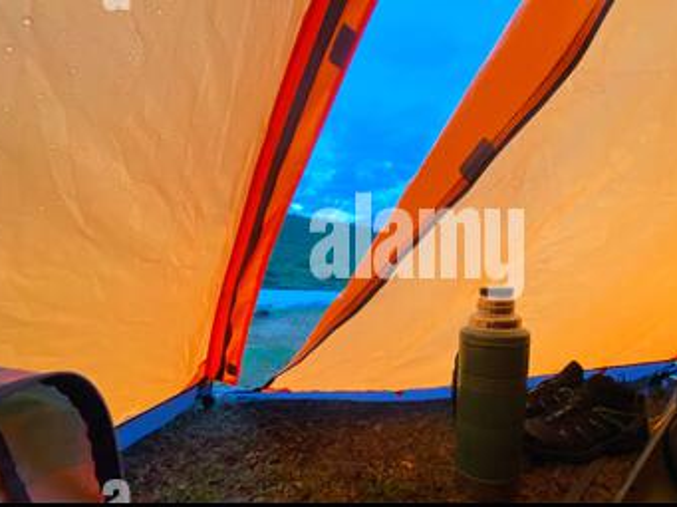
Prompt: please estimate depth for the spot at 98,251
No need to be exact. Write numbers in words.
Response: eighty centimetres

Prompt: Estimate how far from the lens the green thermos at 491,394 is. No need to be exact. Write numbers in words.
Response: eighty-one centimetres

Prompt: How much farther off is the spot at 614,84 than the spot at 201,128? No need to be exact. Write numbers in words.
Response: nineteen centimetres

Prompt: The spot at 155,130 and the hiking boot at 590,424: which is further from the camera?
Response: the hiking boot at 590,424

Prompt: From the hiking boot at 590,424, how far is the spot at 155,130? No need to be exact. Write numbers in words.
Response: eighty-eight centimetres

